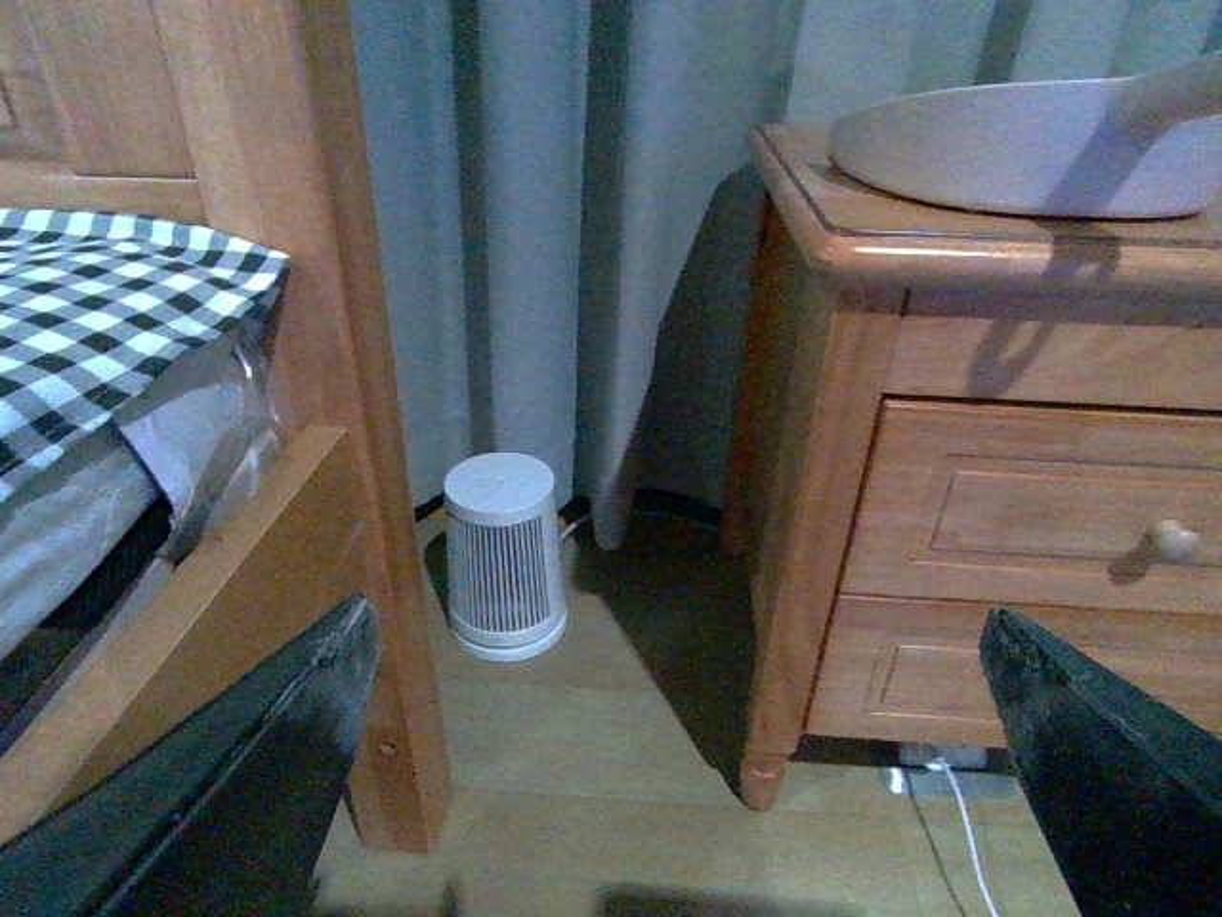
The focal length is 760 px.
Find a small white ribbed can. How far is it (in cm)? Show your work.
Pixel: (503, 533)
Opposite edges: (446, 559), (557, 554)
Apparent span = sqrt((557 - 446)^2 + (559 - 554)^2) = 111 px
Physical span ≈ 11.8 cm
Distance = focal length * physical span / apparent span = 760 * 11.8 / 111 = 80.8 cm
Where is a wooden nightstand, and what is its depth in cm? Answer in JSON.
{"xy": [982, 396], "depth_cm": 41.6}
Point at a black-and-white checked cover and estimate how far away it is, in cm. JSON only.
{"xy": [107, 295], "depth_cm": 29.6}
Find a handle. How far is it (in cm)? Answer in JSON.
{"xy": [1177, 543], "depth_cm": 43.8}
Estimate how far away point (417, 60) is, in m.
0.70
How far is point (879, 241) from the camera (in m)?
0.38
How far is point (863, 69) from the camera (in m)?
0.65
